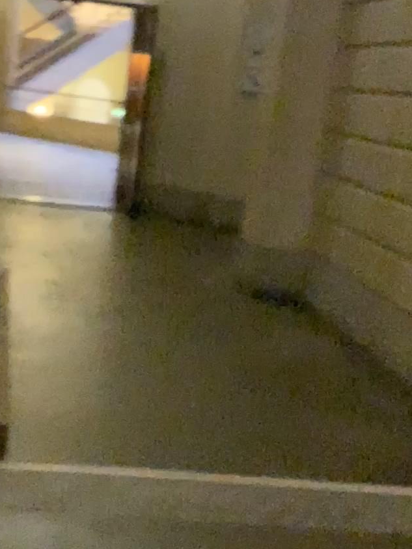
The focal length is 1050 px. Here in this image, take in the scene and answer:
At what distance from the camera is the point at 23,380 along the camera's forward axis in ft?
15.2

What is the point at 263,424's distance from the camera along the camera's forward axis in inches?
181

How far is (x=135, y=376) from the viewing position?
16.4ft

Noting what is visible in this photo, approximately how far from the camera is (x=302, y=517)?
2656 mm
